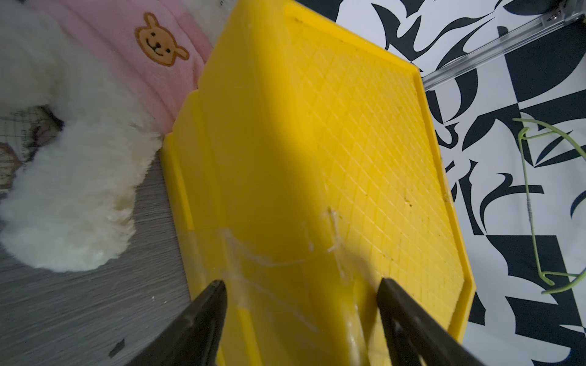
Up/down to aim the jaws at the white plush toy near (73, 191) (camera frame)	up
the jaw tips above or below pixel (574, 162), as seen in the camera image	below
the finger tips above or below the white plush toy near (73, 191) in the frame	below
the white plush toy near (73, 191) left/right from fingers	left by 152 mm
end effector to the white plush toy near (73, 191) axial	57 mm
